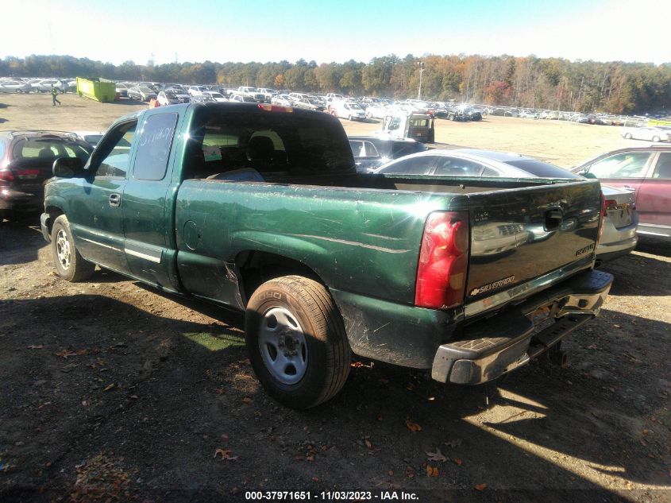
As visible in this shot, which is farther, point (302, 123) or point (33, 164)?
point (33, 164)

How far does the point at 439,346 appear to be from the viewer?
2.36 m

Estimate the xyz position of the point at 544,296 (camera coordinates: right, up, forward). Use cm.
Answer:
(130, -28, 295)

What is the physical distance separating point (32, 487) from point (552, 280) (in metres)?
3.12

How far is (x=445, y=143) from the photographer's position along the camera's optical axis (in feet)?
100

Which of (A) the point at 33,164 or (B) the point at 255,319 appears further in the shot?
(A) the point at 33,164

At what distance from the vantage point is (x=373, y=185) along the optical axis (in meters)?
4.96

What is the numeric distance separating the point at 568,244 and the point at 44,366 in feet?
12.7

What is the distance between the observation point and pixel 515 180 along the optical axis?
3.95 m

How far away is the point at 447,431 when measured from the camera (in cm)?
294

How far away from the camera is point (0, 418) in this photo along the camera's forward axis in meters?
2.92

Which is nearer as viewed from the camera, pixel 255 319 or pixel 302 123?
pixel 255 319

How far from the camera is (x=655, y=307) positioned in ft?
17.0

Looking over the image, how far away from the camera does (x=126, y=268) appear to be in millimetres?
4414

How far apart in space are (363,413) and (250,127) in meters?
2.56

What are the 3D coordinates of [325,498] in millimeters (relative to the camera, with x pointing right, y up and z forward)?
(-48, -1242, 2373)

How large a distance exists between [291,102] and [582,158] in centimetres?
3700

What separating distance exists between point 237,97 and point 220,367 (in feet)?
184

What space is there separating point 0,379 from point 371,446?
269cm

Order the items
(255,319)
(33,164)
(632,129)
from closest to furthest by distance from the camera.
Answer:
(255,319)
(33,164)
(632,129)

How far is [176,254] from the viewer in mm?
3707

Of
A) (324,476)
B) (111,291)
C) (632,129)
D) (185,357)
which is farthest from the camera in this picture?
(632,129)

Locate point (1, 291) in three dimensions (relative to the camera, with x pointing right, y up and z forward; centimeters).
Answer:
(-375, -45, 529)
